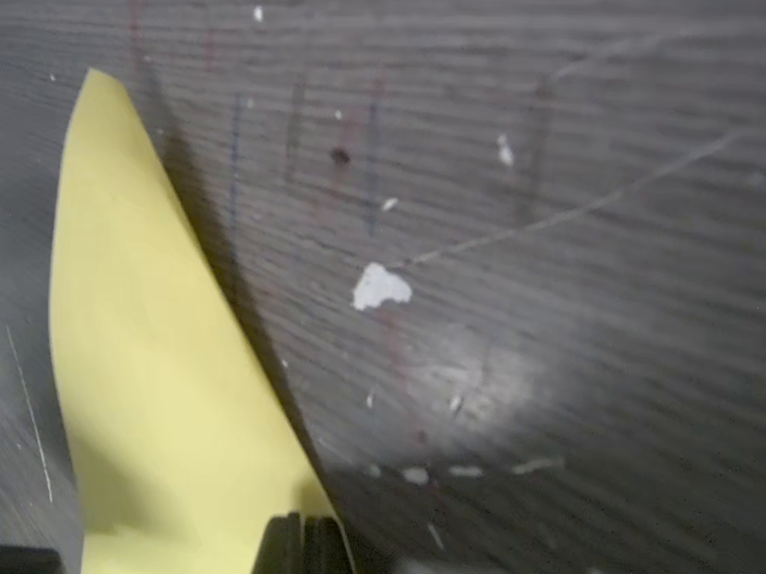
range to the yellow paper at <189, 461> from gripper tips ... 3.6 cm
